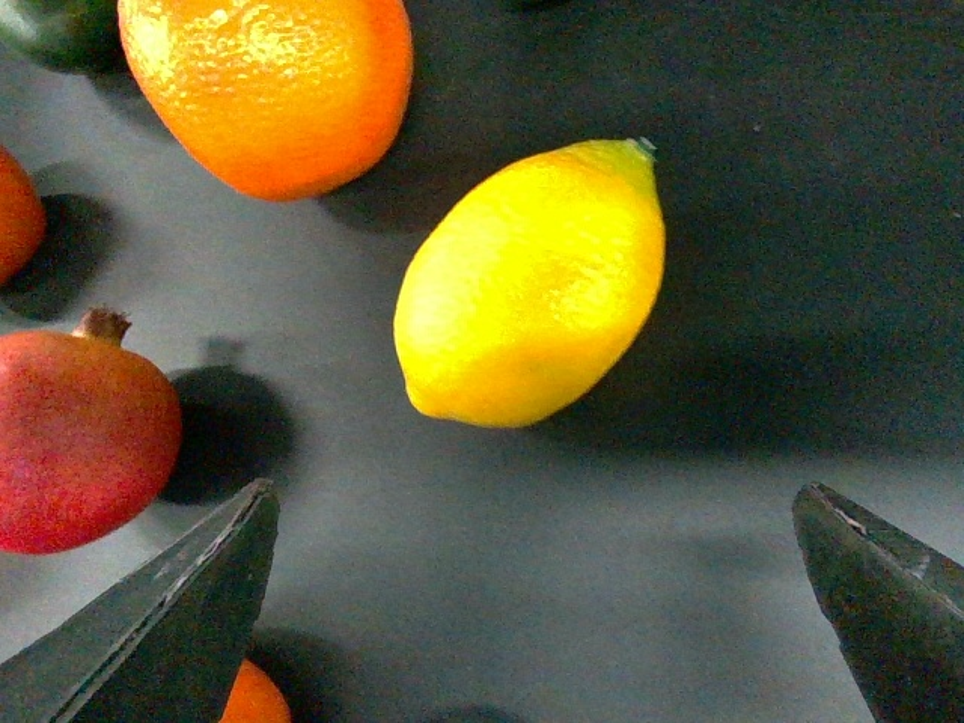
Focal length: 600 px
(1) Should you shift left or right to be lined up with the red pomegranate?
Solution: left
(2) Q: lateral offset of the lemon from the end effector's fingertips. I need it in centimetres. Digits only. Use signs: + is right.
Solution: +0.3
(3) Along the approach direction, how far must the gripper still advance to reach the red pomegranate? I need it in centimetres. Digits only.
Solution: 7.6
